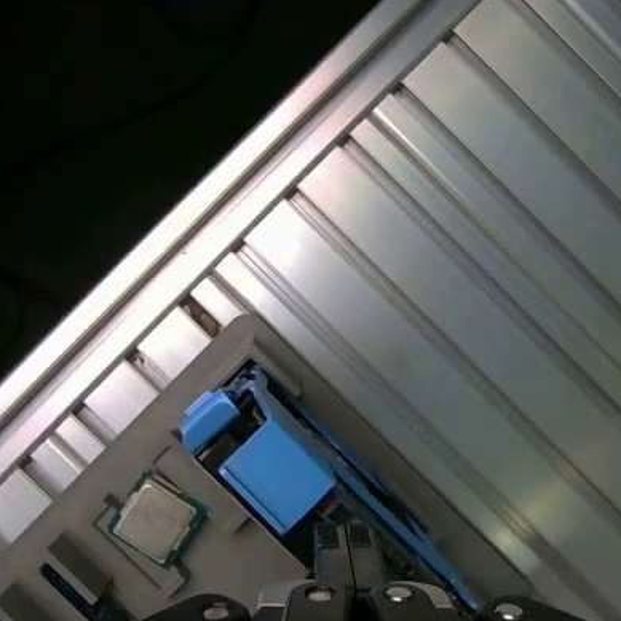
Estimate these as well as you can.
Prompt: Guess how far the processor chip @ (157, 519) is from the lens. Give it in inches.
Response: 12 inches.

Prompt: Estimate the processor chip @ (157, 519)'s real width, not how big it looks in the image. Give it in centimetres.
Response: 4 centimetres.

